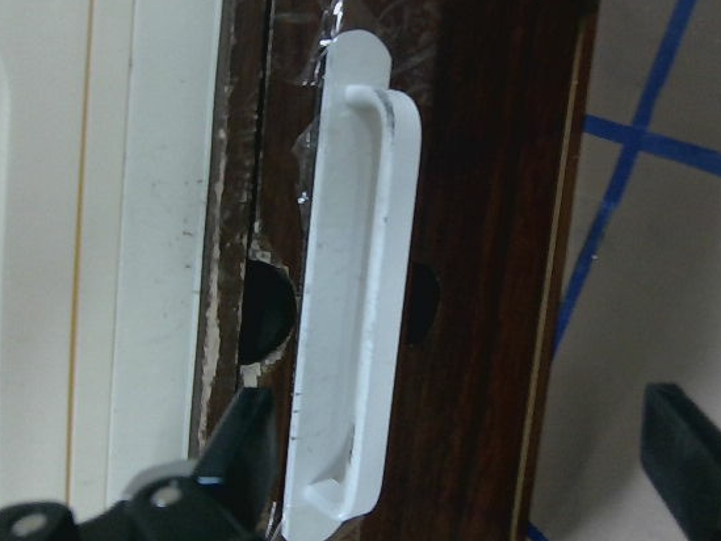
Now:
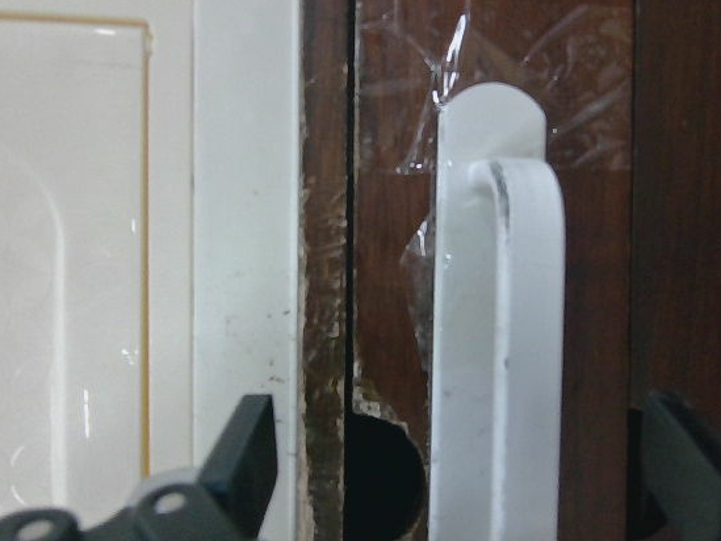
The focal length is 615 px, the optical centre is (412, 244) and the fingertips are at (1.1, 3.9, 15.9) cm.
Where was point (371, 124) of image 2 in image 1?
[280, 43]
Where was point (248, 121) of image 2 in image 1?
[181, 22]
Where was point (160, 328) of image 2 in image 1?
[95, 186]
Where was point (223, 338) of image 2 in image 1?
[149, 198]
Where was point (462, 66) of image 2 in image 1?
[344, 13]
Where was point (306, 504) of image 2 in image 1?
[214, 327]
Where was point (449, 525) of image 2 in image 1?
[315, 335]
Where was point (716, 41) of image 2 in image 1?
[480, 29]
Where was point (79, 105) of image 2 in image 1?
out of view
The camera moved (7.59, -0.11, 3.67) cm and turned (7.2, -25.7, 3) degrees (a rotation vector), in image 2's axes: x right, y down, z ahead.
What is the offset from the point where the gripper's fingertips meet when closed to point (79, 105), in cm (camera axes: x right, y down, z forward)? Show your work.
Match in image 1: out of view, so can't triangulate
Depth by eye ≈ 16.2 cm
Right of the camera = (x − centre x) × depth / focal length = (79 − 412) × 16.2 / 615 = -8.8 cm
Down from the camera = (y − centre y) × depth / focal length = (105 − 244) × 16.2 / 615 = -3.7 cm
Offset = (right, down, depth) − fingertips = (-8.8, -3.7, 16.2) − (1.1, 3.9, 15.9) = (-9.9, -7.6, 0.3) cm
If I closed now, would that point be between the fingertips? no
